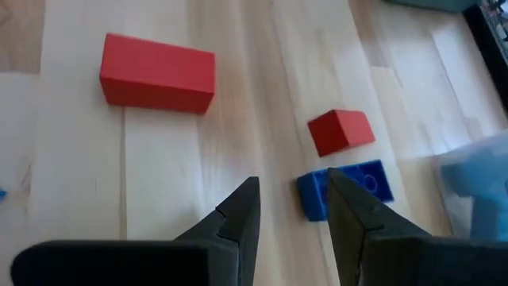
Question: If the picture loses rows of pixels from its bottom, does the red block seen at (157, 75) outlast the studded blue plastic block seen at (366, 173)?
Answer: Yes.

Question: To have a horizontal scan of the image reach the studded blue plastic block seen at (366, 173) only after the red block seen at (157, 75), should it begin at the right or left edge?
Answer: Left.

